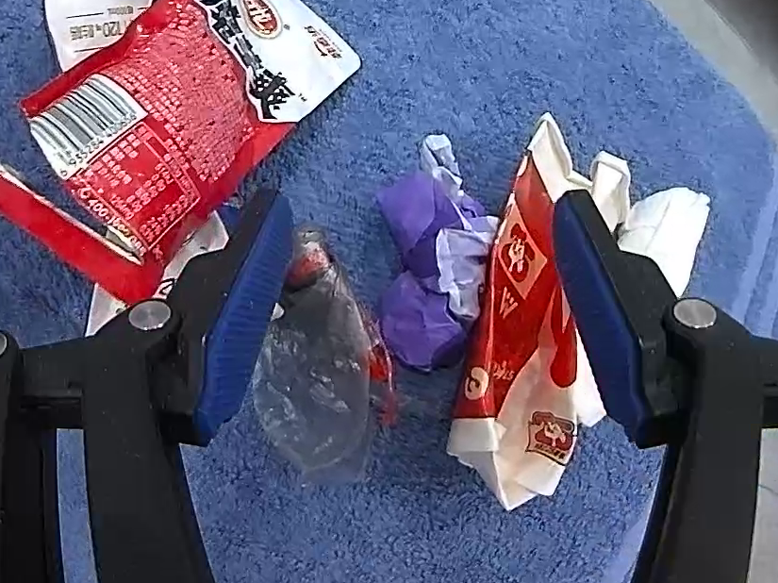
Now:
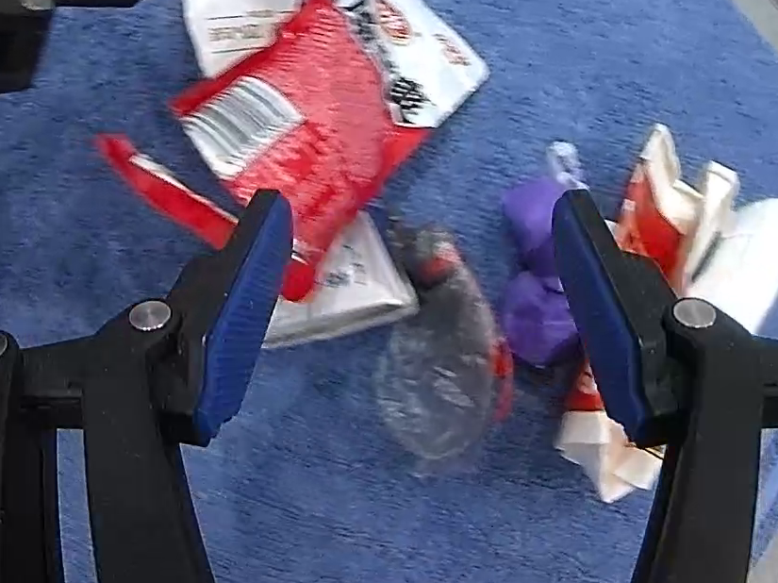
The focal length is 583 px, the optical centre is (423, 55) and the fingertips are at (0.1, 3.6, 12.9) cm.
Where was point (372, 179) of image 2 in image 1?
[223, 178]
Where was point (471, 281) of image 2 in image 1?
[340, 283]
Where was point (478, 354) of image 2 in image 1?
[351, 358]
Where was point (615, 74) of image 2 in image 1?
[502, 62]
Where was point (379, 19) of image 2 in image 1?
[246, 12]
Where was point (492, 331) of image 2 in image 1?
[366, 334]
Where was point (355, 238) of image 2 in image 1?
[209, 239]
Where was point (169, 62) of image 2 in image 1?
[38, 64]
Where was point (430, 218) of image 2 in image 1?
[301, 217]
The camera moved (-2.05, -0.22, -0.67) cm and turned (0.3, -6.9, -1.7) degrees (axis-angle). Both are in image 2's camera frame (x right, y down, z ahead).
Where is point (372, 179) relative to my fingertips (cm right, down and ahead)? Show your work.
In image 1: (223, 178)
Lens distortion: too large to triangulate
Depth by eye ~ 15.3 cm
Right of the camera = (x - centre x) * depth / focal length = (372 - 423) * 15.3 / 583 = -1.3 cm
Down from the camera = (y - centre y) * depth / focal length = (179 - 55) * 15.3 / 583 = 3.3 cm
From the fingertips = (right, down, depth) - fingertips = (-1.3, 3.3, 15.3) - (0.1, 3.6, 12.9) = (-1.4, -0.3, 2.4) cm
Between the fingers? no
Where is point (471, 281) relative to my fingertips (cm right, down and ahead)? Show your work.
In image 1: (340, 283)
Lens distortion: too large to triangulate
Depth by eye ~ 16.6 cm
Right of the camera ~ 1.4 cm
Down from the camera ~ 6.8 cm
From the fingertips = (right, down, depth) - fingertips = (1.4, 6.8, 16.6) - (0.1, 3.6, 12.9) = (1.3, 3.2, 3.7) cm
Between the fingers? no
